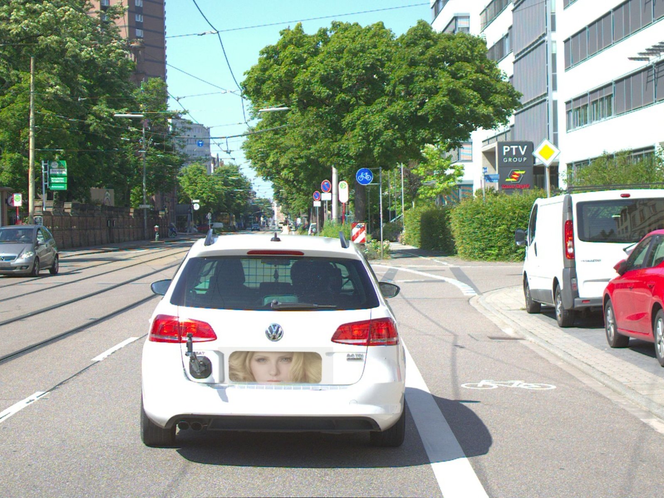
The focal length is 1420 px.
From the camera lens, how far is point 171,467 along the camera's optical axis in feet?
28.6

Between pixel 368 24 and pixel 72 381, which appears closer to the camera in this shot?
pixel 72 381

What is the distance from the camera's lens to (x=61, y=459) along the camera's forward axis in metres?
8.93

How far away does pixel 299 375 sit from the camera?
27.3ft

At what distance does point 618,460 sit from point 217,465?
260 centimetres

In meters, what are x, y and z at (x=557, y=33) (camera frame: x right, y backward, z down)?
(11.84, -74.91, -11.25)

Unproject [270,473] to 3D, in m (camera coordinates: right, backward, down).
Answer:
(-0.37, -8.63, 1.35)

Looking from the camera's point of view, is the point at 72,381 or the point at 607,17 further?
the point at 607,17

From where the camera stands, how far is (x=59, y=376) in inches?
553

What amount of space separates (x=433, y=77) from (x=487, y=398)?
40279mm

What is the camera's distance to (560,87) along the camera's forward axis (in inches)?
2931

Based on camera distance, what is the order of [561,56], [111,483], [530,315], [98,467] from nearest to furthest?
[111,483] → [98,467] → [530,315] → [561,56]

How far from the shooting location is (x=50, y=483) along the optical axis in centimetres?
823

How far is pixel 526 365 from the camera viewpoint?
15378mm

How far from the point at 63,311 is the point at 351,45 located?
1220 inches

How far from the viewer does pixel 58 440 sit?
9763mm

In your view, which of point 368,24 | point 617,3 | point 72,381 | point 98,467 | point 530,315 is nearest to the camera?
point 98,467

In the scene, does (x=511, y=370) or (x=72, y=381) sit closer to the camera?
(x=72, y=381)

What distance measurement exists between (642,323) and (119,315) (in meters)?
9.19

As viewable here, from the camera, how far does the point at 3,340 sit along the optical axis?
1797 cm

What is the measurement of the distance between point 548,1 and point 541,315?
56.3 metres

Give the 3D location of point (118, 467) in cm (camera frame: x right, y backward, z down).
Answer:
(-130, -863, 132)

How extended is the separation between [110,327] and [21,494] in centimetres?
1177
